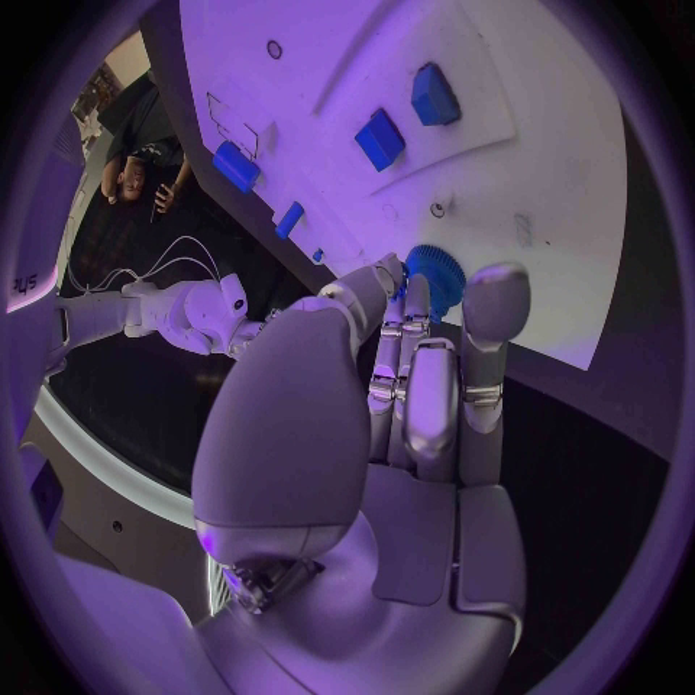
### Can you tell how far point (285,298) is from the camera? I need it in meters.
1.191m

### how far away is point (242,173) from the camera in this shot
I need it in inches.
7.5in

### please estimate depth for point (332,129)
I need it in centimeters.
10.7cm

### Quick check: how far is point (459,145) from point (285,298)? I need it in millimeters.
1225mm

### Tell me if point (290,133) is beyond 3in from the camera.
yep

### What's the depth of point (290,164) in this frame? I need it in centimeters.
16.8cm

